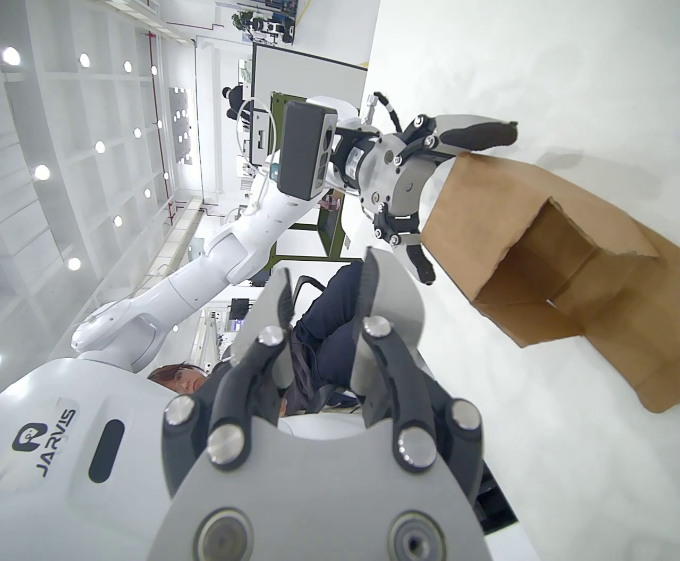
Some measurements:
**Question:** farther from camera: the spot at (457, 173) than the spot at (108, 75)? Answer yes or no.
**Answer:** no

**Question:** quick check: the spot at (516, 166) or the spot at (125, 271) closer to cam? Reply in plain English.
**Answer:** The spot at (516, 166), I think.

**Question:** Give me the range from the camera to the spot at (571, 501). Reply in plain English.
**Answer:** It's about 6.4 inches away.

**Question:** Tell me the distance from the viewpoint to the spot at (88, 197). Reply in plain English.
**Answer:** About 174.9 inches.

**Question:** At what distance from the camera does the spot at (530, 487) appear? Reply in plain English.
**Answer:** Roughly 7.8 inches from the viewpoint.

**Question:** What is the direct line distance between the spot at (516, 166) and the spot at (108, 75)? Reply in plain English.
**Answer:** That's roughly 290.2 inches.

